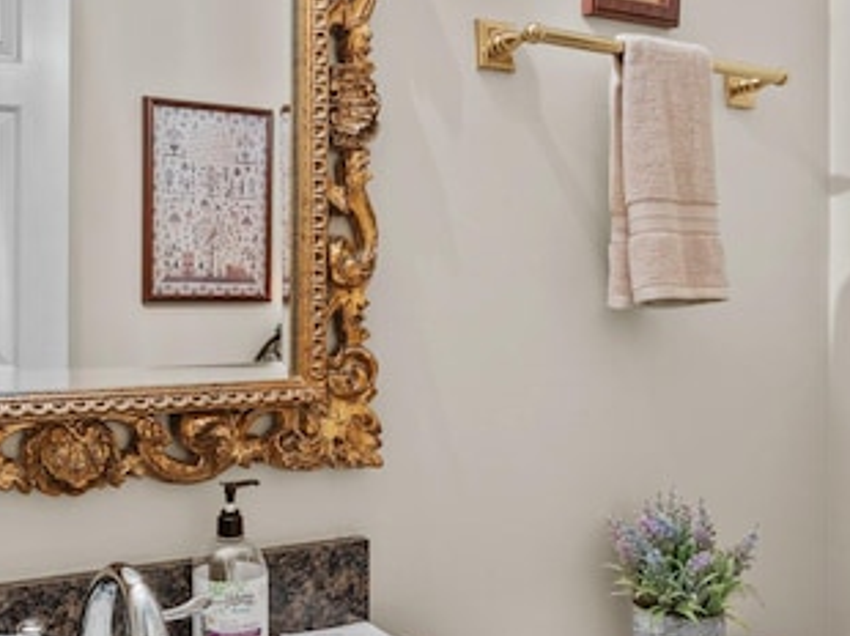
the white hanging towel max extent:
0.3 meters
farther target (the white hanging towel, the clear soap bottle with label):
the white hanging towel
